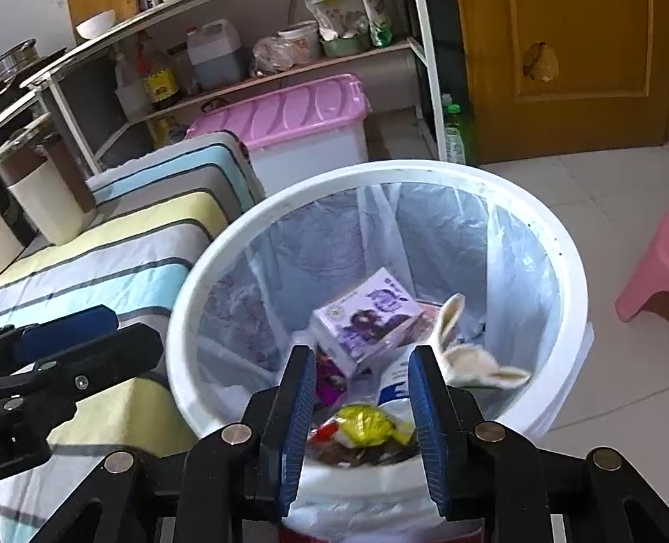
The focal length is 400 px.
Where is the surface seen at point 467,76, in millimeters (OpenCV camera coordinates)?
(372, -554, 975)

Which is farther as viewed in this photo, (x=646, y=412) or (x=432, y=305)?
(x=646, y=412)

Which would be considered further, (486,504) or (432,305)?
(432,305)

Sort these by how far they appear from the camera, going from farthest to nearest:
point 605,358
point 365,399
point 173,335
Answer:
point 605,358 > point 365,399 > point 173,335

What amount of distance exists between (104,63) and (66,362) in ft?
4.640

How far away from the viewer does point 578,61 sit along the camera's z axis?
34.45 inches

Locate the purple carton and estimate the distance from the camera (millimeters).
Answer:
(365, 324), 280 millimeters

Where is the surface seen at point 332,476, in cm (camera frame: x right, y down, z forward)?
(-0.2, 8.1, 14.1)

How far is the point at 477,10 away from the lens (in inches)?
32.45

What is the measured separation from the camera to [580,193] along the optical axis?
961mm

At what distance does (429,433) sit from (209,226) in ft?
0.988

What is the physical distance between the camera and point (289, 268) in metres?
0.319

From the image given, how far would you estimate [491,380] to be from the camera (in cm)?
17.8

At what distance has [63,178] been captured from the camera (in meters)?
0.318

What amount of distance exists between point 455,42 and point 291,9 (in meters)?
0.560

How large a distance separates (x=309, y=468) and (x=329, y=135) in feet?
2.777

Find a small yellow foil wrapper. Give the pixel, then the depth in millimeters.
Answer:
[365, 420], 224 millimeters

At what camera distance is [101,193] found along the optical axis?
44.1 cm

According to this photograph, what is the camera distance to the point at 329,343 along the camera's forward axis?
0.915 ft
